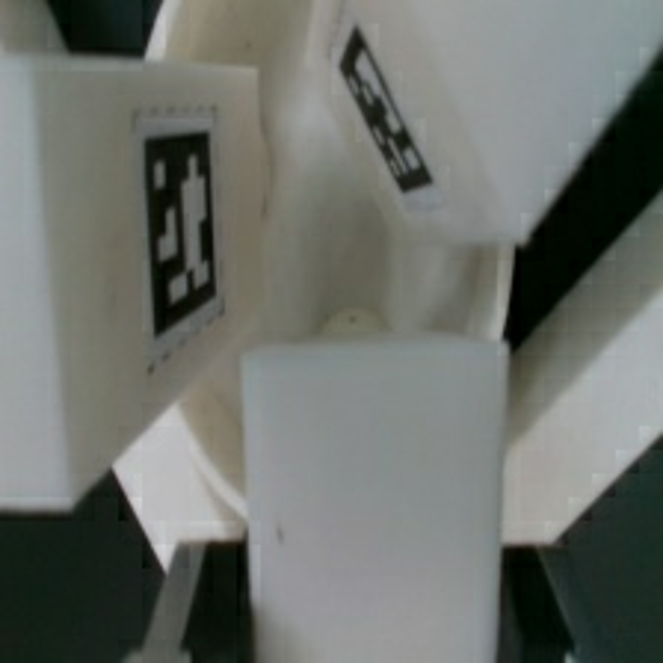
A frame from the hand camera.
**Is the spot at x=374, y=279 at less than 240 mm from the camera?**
Yes

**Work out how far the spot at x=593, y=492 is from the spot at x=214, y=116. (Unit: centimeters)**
Approx. 11.2 cm

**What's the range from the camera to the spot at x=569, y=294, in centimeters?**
Approx. 14.7 cm

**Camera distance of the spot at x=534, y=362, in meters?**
Approx. 0.140 m

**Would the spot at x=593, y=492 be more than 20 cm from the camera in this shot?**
No

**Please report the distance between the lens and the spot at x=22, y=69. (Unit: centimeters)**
Approx. 5.8 cm

